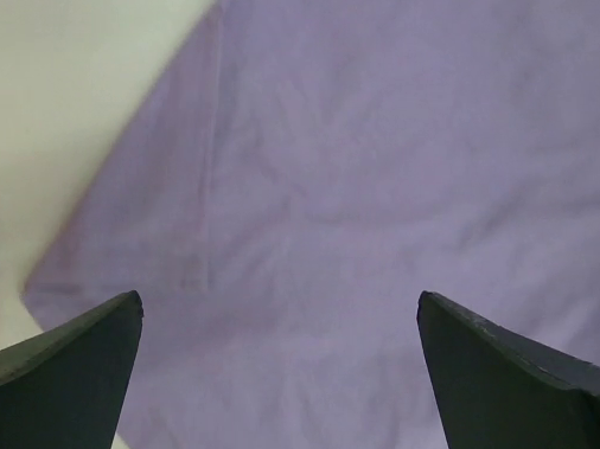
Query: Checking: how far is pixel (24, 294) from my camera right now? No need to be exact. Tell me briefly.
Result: 30cm.
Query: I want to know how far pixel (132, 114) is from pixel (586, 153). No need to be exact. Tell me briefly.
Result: About 34cm.
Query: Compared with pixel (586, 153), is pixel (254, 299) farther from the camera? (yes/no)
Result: no
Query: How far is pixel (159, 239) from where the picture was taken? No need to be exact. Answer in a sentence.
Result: Pixel (159, 239) sits about 31cm away.
